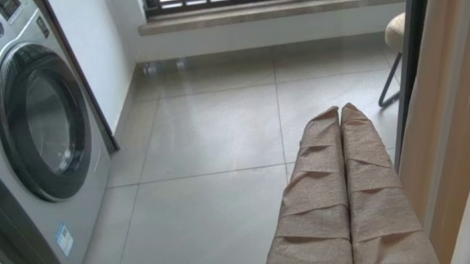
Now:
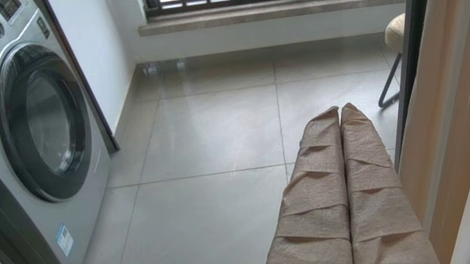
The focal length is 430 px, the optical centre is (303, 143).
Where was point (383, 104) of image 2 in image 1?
[383, 103]
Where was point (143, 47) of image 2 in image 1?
[143, 46]
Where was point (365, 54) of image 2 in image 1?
[365, 53]
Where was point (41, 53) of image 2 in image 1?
[40, 52]
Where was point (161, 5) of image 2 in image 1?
[160, 4]
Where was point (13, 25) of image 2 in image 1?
[12, 25]
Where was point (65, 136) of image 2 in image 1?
[64, 135]
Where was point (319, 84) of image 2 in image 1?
[319, 83]
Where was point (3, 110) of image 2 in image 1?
[3, 109]
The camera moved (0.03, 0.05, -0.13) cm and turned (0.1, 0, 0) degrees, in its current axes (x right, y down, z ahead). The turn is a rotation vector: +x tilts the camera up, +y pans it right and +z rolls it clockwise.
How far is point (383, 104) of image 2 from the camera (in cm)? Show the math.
Same point in image 1: (383, 103)
Lens distortion: small
With the camera's turn undone = (383, 103) rotated by (-0.1, 0, 0) degrees = (383, 104)
Parallax in x = 383 - 383 = 0 px, too small to triangulate
Depth ≈ 182.7 cm
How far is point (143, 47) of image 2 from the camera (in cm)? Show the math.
Same point in image 1: (143, 46)
Lens distortion: small
With the camera's turn undone = (143, 46) rotated by (-0.1, 0, 0) degrees = (143, 47)
Parallax in x = 143 - 143 = 0 px, too small to triangulate
Depth ≈ 205.5 cm
